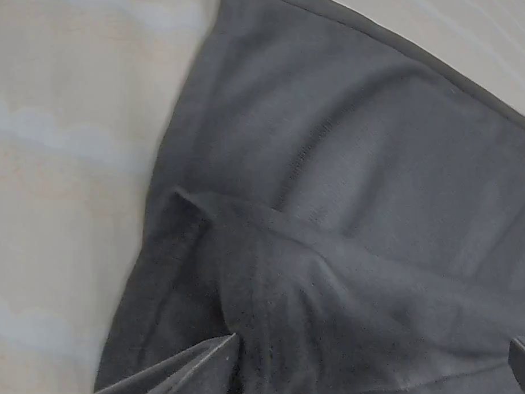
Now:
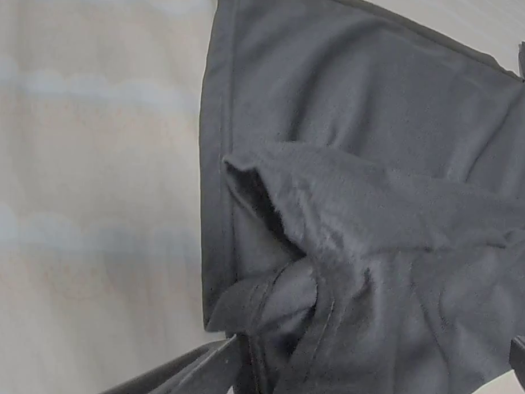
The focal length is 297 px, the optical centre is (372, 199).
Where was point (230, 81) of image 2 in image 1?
[198, 146]
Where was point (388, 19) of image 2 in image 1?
[424, 63]
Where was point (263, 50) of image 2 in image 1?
[253, 98]
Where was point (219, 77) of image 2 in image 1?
[186, 138]
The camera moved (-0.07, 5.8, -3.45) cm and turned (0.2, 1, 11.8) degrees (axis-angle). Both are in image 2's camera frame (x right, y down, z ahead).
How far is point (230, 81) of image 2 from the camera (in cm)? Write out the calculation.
Same point in image 1: (198, 146)
Lens distortion: too large to triangulate
Depth by eye ≈ 14.7 cm
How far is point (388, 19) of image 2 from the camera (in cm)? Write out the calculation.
Same point in image 1: (424, 63)
Lens distortion: too large to triangulate
Depth by eye ≈ 25.5 cm
